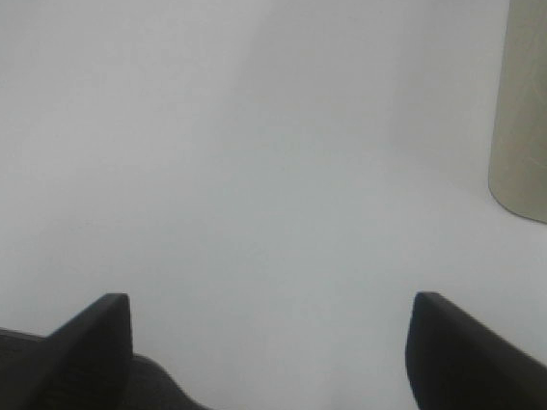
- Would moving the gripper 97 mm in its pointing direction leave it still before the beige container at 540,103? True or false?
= True.
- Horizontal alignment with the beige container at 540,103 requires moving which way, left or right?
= right
